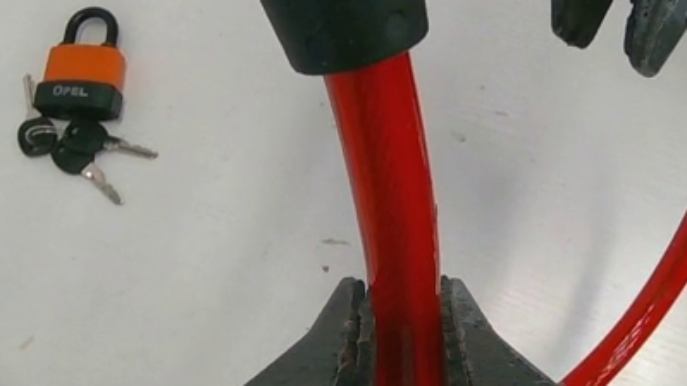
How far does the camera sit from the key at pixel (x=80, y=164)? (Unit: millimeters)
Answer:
396 mm
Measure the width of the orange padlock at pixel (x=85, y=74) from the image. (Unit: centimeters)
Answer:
4.3 cm
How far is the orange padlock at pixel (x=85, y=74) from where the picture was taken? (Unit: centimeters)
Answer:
39.1 cm
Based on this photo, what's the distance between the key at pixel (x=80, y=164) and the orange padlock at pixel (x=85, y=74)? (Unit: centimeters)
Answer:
5.2 cm
